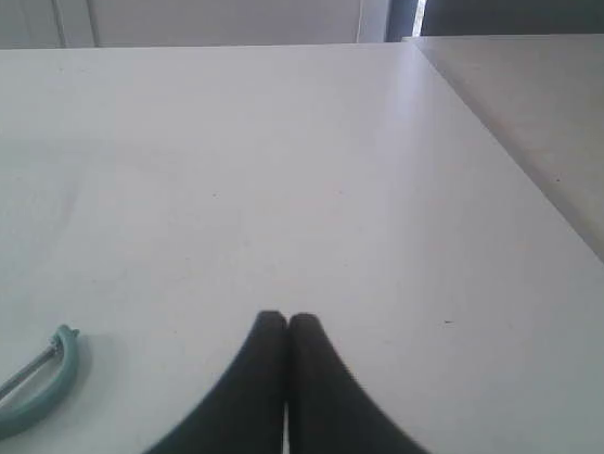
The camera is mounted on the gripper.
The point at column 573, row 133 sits 519 mm from the camera.
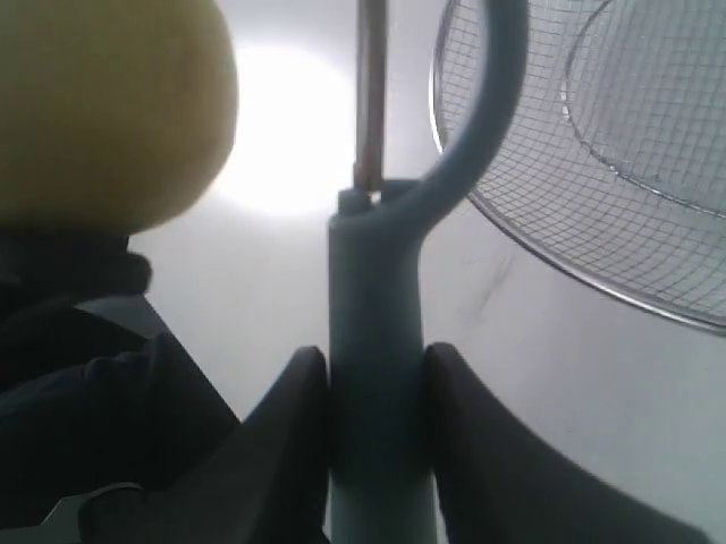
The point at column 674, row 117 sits 268 mm from the camera.
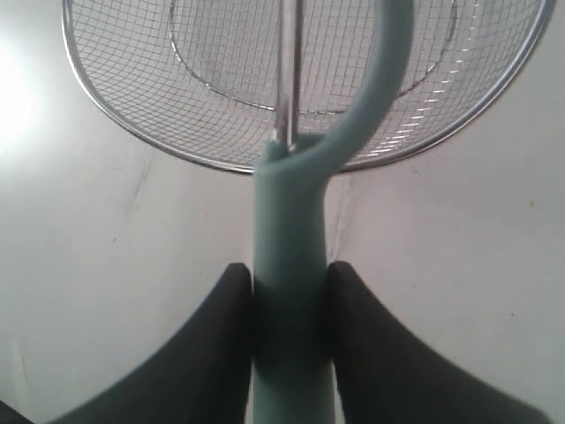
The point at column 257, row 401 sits 107 mm from the camera.
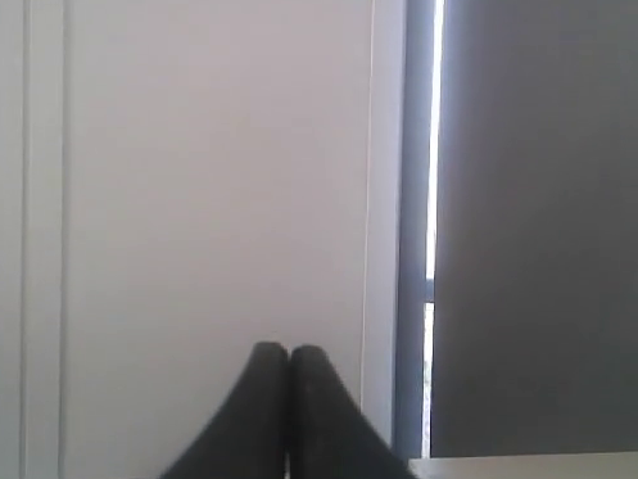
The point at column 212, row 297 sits 959 mm from the camera.
